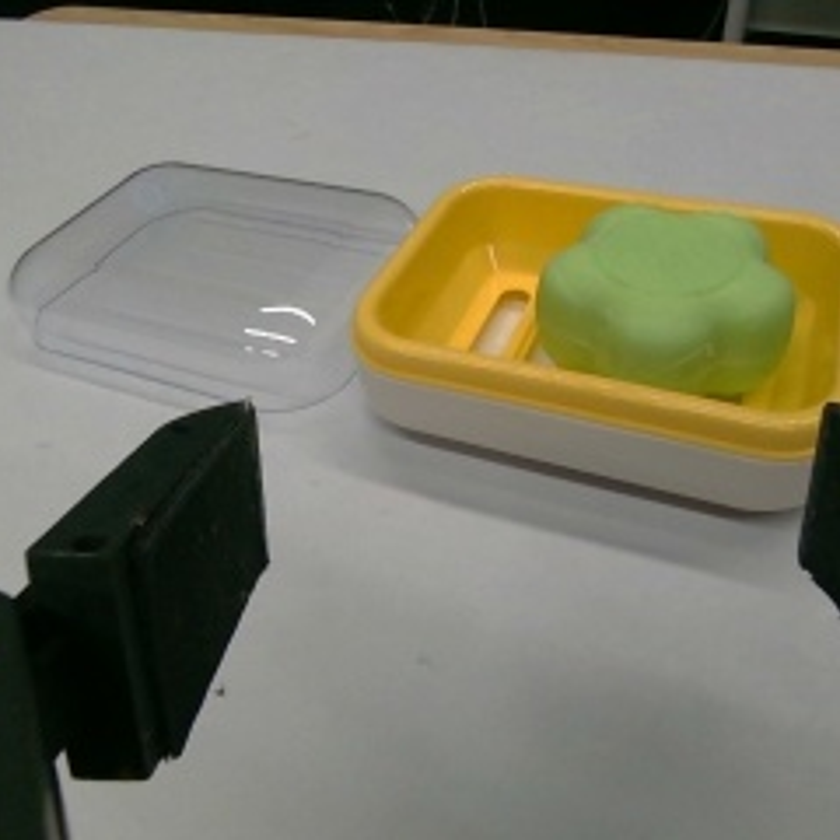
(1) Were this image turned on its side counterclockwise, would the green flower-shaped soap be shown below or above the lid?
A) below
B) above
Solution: B
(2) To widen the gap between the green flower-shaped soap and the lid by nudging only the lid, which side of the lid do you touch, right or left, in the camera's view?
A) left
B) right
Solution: B
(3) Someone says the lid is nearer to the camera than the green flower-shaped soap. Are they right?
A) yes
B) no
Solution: B
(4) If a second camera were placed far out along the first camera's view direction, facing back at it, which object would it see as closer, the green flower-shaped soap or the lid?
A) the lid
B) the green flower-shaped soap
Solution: A
